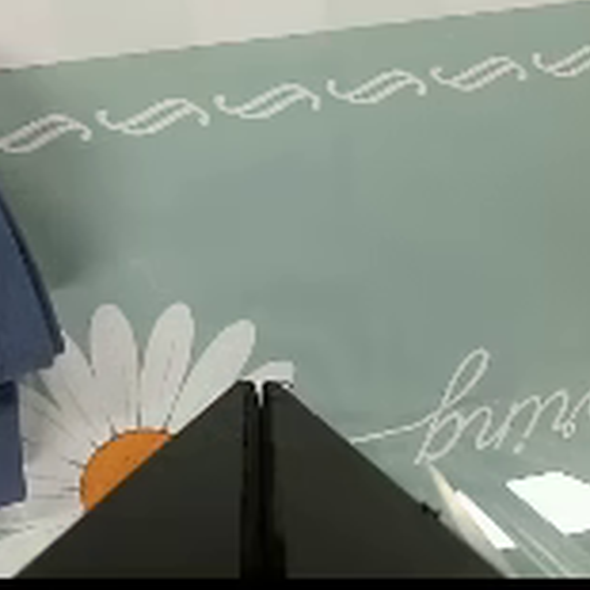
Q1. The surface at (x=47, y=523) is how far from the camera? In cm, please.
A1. Its depth is about 28.4 cm.

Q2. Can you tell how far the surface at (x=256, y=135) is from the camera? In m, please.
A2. I'd say 0.277 m.

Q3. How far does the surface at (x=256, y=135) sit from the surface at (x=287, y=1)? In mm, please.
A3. That's roughly 40 mm.

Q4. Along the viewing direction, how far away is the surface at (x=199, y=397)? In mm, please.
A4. Depth: 289 mm.

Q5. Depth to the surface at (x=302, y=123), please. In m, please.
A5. The surface at (x=302, y=123) sits about 0.280 m away.

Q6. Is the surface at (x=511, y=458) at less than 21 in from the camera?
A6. Yes.

